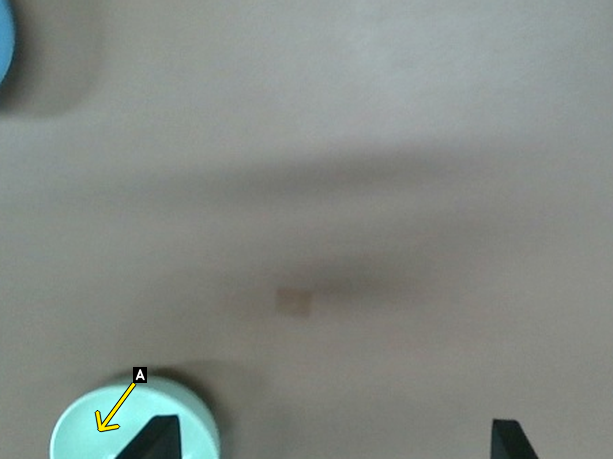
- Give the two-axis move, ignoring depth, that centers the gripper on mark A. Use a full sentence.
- For the TCP to aim directly at mark A, the required in-plane correction is 8.8 in to the left and 5.5 in down.
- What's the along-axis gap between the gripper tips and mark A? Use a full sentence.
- The gripper's remaining advance to be level with mark A is 10.7 in.
